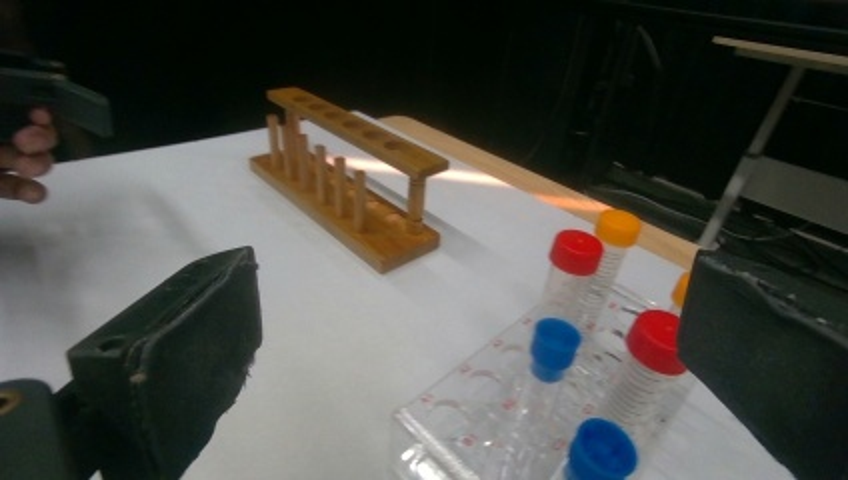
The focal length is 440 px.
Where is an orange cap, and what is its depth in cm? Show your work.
Position in the image: (617, 225)
Endpoints: (597, 221), (636, 234)
Size in the image = √((636 − 597)² + (234 − 221)²) = 41 px
Physical size ≈ 2.0 cm
Depth = focal length × physical size ÷ size in the image = 440 × 2.0 ÷ 41 = 21.5 cm
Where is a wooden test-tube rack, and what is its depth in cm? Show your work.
Position in the image: (381, 229)
Endpoints: (324, 227), (374, 124)
Size in the image = √((374 − 324)² + (227 − 124)²) = 114 px
Physical size ≈ 10.3 cm
Depth = focal length × physical size ÷ size in the image = 440 × 10.3 ÷ 114 = 39.8 cm
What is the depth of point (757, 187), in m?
1.441
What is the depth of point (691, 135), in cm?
192.8
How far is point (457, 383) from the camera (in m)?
0.187
